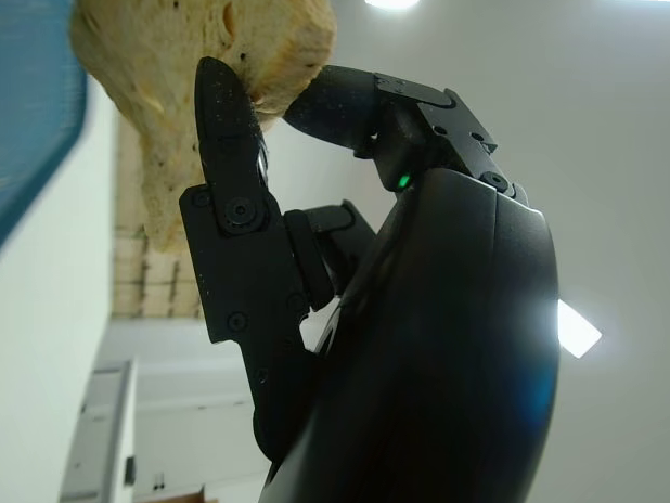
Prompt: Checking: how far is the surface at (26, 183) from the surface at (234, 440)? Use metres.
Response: 4.221 m

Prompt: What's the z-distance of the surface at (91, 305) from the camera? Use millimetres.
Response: 433 mm

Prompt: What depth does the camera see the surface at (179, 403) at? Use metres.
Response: 4.004 m

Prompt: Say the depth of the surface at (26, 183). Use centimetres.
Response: 18.6 cm

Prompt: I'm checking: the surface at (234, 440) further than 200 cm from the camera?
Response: yes

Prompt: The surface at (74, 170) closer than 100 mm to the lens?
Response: no

